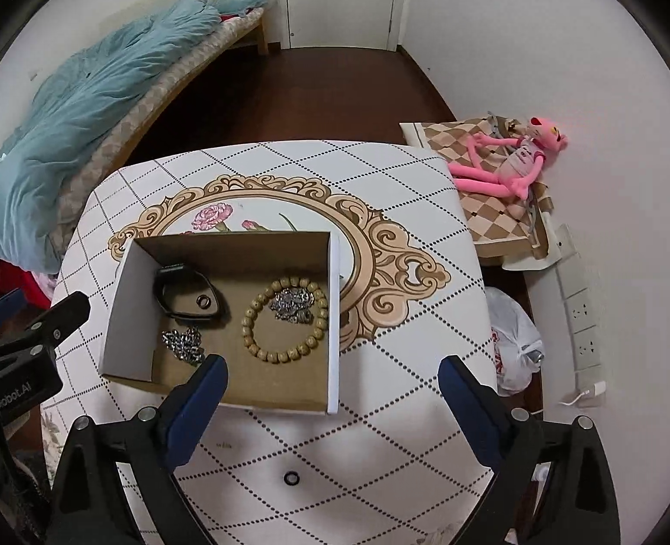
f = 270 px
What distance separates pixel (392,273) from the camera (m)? 0.252 m
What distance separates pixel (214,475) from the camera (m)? 0.166 m
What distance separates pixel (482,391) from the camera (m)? 0.077 m
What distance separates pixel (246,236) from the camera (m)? 0.189 m
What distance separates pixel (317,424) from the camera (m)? 0.193 m
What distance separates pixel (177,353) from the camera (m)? 0.207 m
